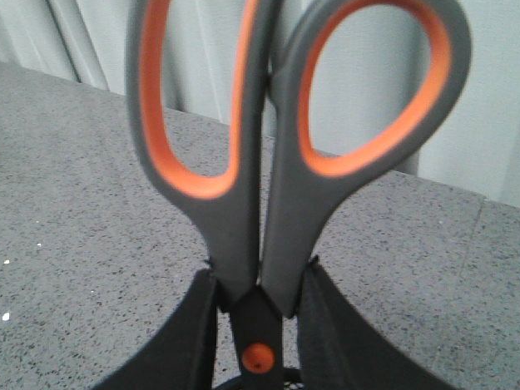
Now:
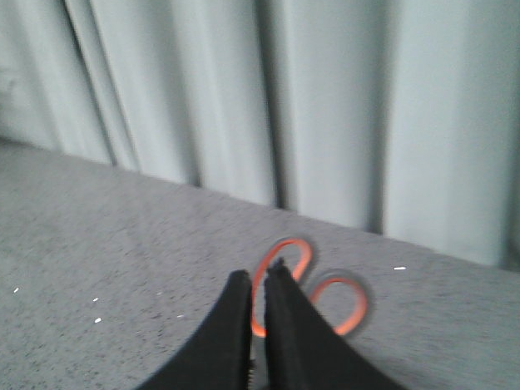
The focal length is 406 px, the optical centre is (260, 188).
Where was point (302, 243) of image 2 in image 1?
hidden
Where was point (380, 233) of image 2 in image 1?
[414, 174]
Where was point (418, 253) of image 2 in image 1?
[463, 199]
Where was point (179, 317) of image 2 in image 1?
[147, 273]
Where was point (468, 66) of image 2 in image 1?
out of view
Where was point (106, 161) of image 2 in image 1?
[69, 77]
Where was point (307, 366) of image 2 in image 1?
on the gripper
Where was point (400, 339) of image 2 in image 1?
[446, 315]
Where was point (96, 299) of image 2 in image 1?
[40, 246]
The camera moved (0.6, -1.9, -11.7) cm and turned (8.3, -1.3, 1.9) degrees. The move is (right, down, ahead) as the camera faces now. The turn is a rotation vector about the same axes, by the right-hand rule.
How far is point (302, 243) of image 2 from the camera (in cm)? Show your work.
Same point in image 1: hidden, so can't triangulate
Depth ≈ 50.9 cm
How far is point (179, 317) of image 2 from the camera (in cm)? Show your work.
Same point in image 1: (147, 273)
Lens distortion: small
Without the rotation = (147, 273) rotated by (-8.3, 1.3, -1.9) degrees = (156, 340)
Disparity in x = 156 - 179 = -23 px
Pixels from centre = 156 - 260 = -104 px
Depth = (focal length × move right - pixels from centre × move ahead) / disparity = (406 × 0.6 - (-104) × (-11.7)) / (-23) = (243.6 - 1216.8) / (-23) = -973.2 / (-23) = 42.3 cm
